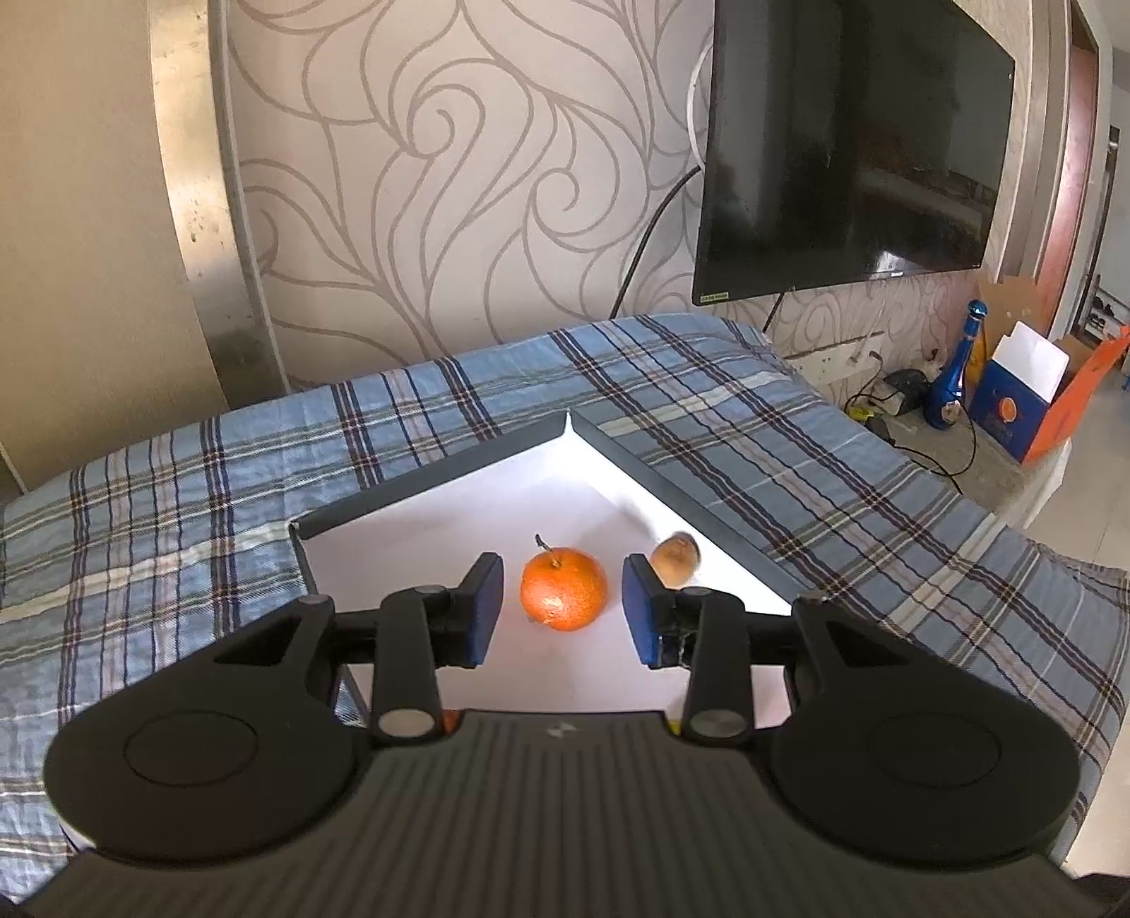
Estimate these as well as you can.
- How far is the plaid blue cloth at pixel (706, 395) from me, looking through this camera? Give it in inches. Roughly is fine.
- 15 in.
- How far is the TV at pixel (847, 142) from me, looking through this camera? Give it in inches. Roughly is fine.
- 21 in.
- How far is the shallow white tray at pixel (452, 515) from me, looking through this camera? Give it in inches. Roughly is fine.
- 11 in.
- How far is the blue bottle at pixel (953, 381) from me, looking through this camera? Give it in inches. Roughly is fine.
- 37 in.
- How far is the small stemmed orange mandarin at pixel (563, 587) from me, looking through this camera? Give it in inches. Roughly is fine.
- 9 in.
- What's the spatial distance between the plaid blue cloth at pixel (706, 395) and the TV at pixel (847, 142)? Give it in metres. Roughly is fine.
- 0.46 m.
